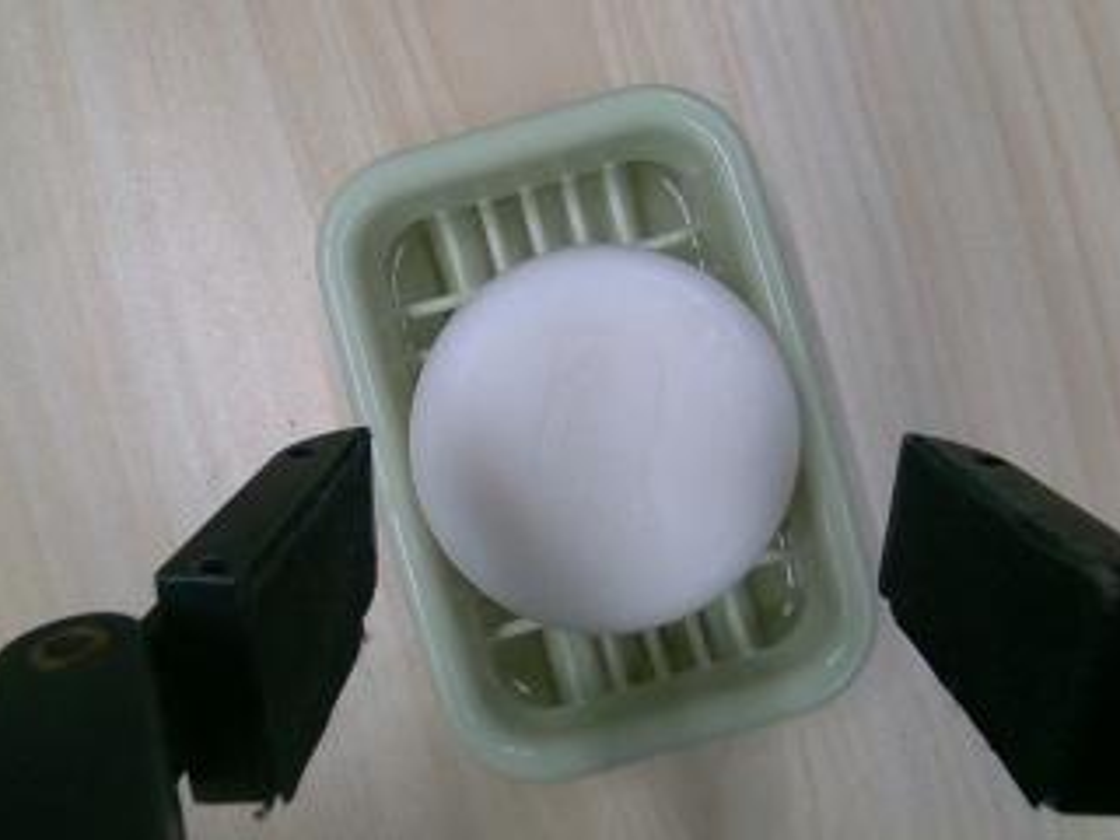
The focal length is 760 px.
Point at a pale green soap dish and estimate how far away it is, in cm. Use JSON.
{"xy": [621, 169], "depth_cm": 15.2}
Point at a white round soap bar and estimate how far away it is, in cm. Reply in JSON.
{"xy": [603, 411], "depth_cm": 12.0}
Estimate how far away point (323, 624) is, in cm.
8.0
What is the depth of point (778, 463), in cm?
12.4
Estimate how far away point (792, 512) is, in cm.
15.3
